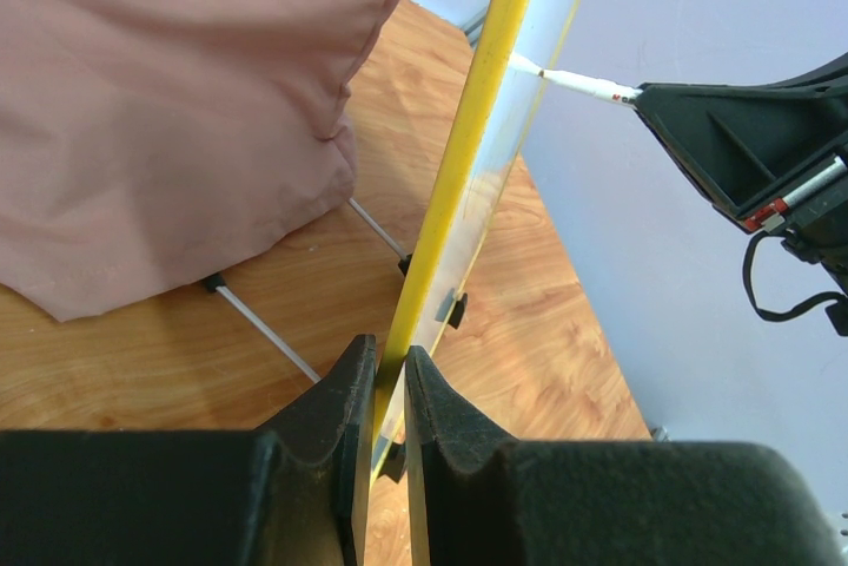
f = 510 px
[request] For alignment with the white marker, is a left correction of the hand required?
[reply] No
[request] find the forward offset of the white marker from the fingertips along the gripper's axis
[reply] 17.2 centimetres
